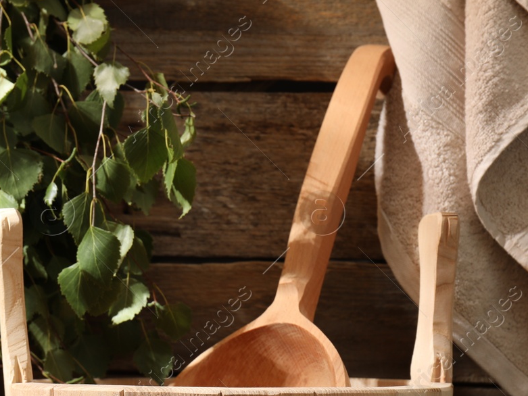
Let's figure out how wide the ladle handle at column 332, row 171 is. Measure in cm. approximately 3.1 cm
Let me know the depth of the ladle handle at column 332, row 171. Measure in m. approximately 0.803 m
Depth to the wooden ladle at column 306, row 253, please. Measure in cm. approximately 80.9 cm
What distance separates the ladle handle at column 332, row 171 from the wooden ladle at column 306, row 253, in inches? approximately 2.3 in
